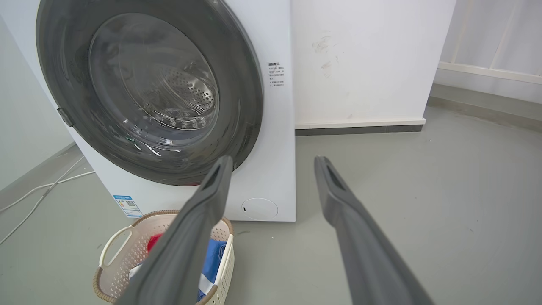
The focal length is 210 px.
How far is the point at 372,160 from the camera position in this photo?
3.068 ft

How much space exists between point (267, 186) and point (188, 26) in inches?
16.20

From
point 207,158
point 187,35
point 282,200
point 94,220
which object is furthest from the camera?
point 94,220

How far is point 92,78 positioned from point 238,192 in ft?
1.469

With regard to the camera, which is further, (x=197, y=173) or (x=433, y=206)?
(x=433, y=206)

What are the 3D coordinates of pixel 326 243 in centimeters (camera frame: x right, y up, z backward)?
(17.4, -28.4, -63.1)

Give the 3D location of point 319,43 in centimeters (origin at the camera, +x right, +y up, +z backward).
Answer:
(21.8, 45.9, -89.3)

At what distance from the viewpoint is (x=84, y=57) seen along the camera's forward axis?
433 mm

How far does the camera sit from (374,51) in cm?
89.6

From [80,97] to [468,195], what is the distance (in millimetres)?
1206

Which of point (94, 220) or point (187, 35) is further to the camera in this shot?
point (94, 220)

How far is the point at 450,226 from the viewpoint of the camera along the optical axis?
0.632m

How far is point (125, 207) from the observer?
2.326ft

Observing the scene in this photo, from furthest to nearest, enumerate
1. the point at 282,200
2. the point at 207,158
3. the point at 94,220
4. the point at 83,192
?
the point at 83,192, the point at 94,220, the point at 282,200, the point at 207,158

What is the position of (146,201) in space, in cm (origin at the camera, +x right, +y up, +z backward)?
(-39.7, -16.5, -67.3)

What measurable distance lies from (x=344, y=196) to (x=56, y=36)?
0.583m

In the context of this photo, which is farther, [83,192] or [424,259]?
[83,192]

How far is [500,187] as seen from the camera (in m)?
0.724

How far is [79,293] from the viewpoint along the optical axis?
1.839ft

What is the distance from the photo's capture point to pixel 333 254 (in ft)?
1.967

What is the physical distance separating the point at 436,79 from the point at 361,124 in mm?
786

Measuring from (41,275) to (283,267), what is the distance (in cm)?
76.4

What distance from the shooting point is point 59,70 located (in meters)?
0.424
